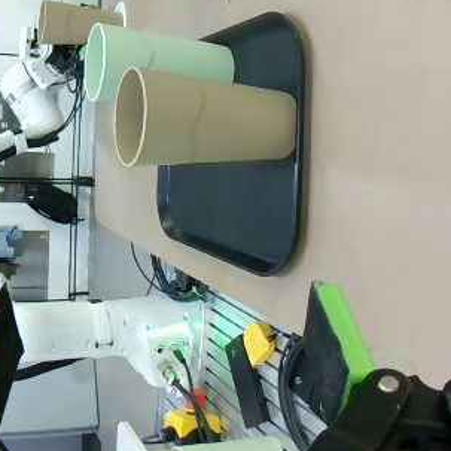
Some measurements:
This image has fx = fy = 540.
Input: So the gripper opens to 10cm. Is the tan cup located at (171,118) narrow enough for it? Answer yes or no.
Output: yes
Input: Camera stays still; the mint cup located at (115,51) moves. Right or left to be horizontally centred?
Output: right
